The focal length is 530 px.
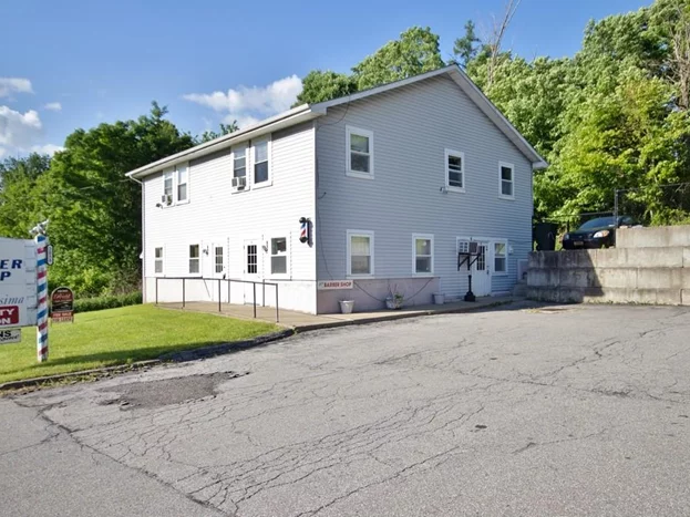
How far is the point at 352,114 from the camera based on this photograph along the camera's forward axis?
654 inches

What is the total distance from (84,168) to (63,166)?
4.30 ft

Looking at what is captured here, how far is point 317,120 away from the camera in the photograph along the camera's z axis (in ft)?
51.3

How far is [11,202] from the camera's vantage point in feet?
161

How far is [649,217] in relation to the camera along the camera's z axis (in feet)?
74.1

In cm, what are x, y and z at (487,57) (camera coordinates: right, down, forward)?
(1244, -1757, 4620)

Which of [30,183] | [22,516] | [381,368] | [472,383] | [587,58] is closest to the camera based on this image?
[22,516]

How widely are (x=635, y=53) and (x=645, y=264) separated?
20100 mm

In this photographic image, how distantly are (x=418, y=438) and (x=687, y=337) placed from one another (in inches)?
297

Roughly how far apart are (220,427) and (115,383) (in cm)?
321

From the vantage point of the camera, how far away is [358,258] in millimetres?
16715

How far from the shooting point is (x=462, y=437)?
492 centimetres

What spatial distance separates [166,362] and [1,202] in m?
61.8

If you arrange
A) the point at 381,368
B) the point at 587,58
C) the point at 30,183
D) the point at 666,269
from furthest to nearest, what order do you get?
the point at 30,183 > the point at 587,58 > the point at 666,269 > the point at 381,368

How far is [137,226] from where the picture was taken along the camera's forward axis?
35504 mm

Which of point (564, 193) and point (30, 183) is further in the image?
point (30, 183)

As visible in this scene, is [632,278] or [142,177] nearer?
[632,278]

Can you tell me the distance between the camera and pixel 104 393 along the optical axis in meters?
7.30

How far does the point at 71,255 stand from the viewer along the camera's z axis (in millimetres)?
35599

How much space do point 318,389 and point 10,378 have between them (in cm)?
493

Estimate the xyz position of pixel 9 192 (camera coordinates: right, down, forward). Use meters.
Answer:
(-33.43, -6.62, 51.83)

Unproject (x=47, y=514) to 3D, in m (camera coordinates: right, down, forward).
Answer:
(-2.10, 1.81, 3.68)

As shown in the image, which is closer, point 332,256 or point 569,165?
point 332,256
